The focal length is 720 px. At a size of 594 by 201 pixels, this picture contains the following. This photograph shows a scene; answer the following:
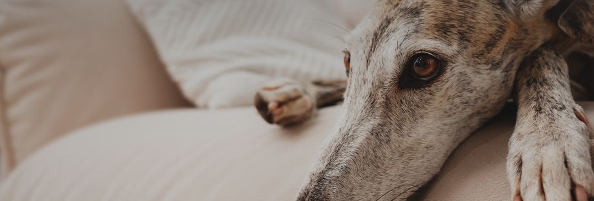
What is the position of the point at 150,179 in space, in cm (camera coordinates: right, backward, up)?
(-20, -95, -11)

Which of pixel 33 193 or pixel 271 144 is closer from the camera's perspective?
pixel 271 144

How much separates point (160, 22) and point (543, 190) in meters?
0.97

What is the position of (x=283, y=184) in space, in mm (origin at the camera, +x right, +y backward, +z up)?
(-15, -760, -87)

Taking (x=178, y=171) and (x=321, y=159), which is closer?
(x=321, y=159)

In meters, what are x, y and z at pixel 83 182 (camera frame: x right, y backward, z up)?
(-0.32, -1.06, -0.12)

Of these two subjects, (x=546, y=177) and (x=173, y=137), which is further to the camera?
(x=173, y=137)

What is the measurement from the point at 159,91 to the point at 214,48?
24cm

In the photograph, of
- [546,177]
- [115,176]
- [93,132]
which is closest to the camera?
[546,177]

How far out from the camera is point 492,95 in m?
0.72

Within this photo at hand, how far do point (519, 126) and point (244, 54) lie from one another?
0.72m

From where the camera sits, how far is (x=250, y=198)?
780 millimetres

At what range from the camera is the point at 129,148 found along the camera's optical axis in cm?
107

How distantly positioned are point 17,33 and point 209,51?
397 millimetres

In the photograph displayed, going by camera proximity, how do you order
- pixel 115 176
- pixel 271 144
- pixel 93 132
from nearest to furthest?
1. pixel 271 144
2. pixel 115 176
3. pixel 93 132

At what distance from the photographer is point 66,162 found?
3.80ft

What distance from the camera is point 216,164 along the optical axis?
89 cm

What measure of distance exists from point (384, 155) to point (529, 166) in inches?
4.7

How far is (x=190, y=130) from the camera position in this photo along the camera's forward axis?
1033 mm

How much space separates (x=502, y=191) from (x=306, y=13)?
0.87 meters

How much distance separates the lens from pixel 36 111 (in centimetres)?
137

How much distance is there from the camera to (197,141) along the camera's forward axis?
0.98 metres

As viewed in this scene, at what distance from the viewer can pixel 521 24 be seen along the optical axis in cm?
71
